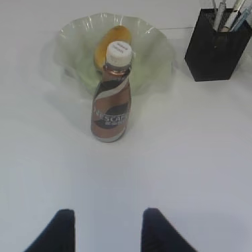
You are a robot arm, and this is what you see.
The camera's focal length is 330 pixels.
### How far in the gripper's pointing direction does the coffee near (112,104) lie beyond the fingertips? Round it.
Around 35 centimetres to go.

